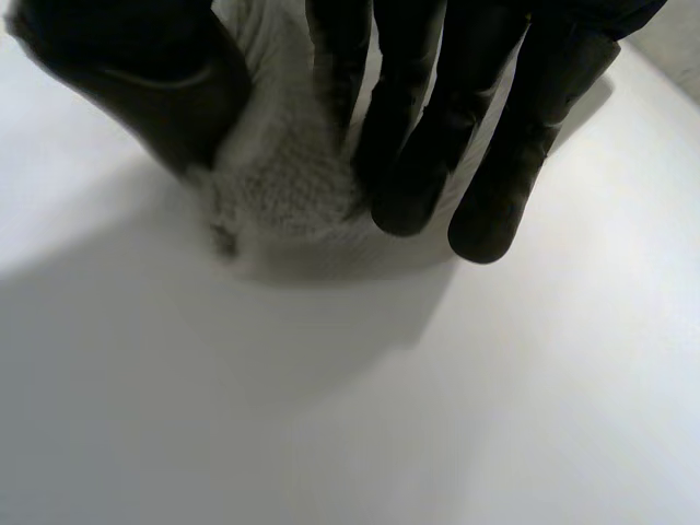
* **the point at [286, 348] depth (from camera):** 24.8 cm
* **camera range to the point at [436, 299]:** 28.3 cm
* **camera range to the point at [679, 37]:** 49.8 cm
